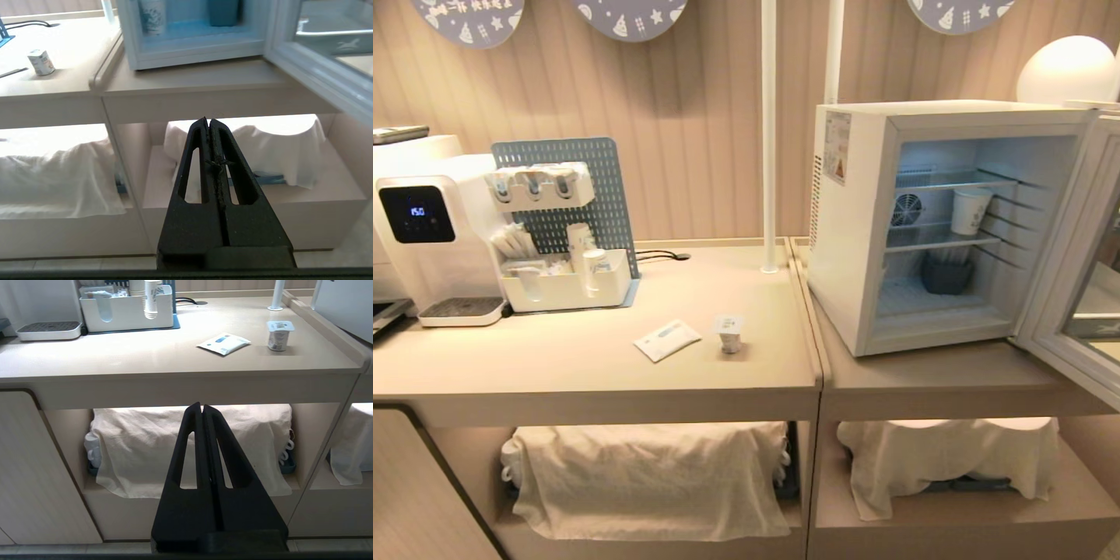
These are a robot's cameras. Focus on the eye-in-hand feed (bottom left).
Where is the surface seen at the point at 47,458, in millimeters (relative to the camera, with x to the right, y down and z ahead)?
(-430, 118, 763)

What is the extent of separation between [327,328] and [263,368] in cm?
31.5

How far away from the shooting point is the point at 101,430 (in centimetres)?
90.9

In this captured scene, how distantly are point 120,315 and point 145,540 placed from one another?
3.162 feet

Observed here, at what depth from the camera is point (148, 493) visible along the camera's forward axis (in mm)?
923

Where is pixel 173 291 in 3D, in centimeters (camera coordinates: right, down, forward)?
(-4.9, -45.3, 89.3)

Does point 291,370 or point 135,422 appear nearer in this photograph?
point 291,370

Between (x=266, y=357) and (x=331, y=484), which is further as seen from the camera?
(x=331, y=484)

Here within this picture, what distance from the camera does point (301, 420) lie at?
2.966 ft

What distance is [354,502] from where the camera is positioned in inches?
39.08

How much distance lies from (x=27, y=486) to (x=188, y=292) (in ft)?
3.35

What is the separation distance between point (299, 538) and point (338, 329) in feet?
3.06

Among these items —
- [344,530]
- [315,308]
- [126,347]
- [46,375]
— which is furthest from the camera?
[344,530]

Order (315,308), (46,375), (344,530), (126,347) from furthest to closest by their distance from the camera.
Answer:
(344,530), (315,308), (126,347), (46,375)

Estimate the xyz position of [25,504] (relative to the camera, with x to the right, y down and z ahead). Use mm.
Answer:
(-612, 319, 929)

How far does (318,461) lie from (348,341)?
1.258 ft

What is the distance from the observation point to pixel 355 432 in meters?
0.92

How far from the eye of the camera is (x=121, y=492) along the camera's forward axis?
921 mm

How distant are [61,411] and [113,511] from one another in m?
0.46

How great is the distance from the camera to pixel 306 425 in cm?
86.8

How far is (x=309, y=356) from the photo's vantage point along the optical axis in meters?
0.65

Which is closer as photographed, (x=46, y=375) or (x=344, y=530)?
(x=46, y=375)

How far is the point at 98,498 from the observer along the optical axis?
3.084 feet
